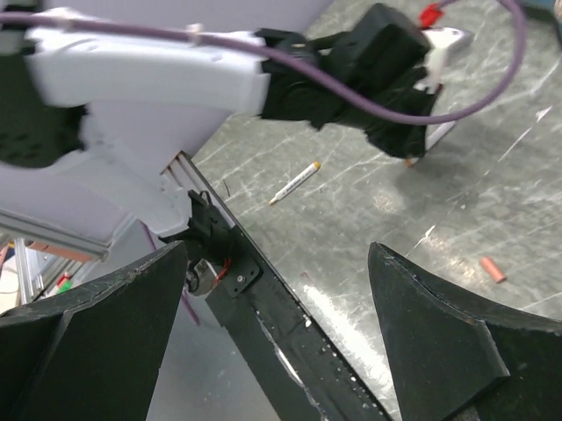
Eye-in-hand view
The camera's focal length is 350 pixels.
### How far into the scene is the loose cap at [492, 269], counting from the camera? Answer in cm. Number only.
40.9

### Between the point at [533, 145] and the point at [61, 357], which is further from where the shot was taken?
point at [533, 145]

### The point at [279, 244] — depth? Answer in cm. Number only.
58.1

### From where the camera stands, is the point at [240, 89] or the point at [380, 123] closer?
point at [240, 89]

